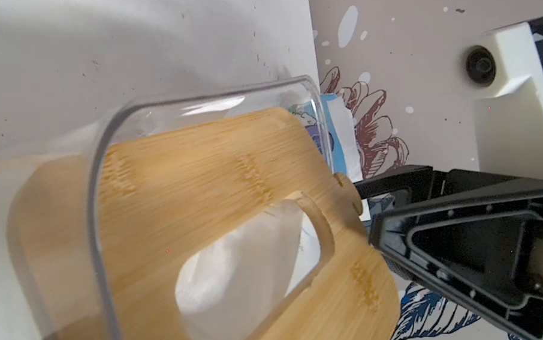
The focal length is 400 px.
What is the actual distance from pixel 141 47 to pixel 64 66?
2.83 inches

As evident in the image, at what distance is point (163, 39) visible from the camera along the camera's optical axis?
0.280 metres

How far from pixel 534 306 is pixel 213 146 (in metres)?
0.149

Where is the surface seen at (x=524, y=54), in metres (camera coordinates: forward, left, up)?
(0.219, -0.110, 0.050)

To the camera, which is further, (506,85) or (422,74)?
(422,74)

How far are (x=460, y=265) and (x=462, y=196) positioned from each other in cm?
3.0

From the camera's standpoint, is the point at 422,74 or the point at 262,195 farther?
the point at 422,74

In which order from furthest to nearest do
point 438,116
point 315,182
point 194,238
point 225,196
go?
point 438,116
point 315,182
point 225,196
point 194,238

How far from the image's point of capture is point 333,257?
0.190 m

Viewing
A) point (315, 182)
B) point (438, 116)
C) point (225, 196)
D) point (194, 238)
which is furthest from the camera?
point (438, 116)

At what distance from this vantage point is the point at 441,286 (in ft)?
0.727

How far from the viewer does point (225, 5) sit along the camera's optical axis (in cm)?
39.0

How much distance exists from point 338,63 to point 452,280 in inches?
23.04

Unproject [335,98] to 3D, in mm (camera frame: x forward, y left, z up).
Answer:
(504, -68, 78)

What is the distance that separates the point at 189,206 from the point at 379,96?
0.657 metres

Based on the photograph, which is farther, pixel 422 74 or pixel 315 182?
pixel 422 74

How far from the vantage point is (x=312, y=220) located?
19.1 centimetres

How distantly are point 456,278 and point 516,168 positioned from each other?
62 millimetres

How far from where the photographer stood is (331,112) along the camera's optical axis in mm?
491

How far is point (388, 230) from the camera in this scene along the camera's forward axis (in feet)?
0.706

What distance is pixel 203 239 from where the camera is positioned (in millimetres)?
126

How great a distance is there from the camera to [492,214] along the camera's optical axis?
21.0 centimetres

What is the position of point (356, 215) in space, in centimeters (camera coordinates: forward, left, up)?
(22.5, -4.0, -2.2)
